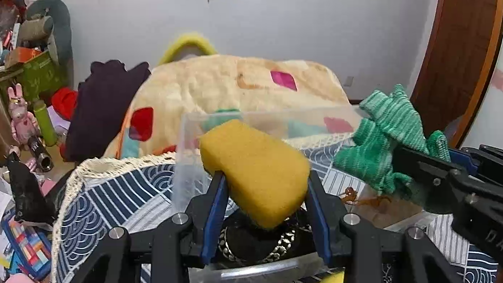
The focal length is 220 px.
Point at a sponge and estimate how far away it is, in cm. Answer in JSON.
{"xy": [265, 172], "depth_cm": 10.6}
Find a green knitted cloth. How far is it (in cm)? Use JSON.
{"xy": [393, 123], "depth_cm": 12.9}
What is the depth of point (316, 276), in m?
0.154
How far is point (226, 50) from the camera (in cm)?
140.6
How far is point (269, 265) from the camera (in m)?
0.104
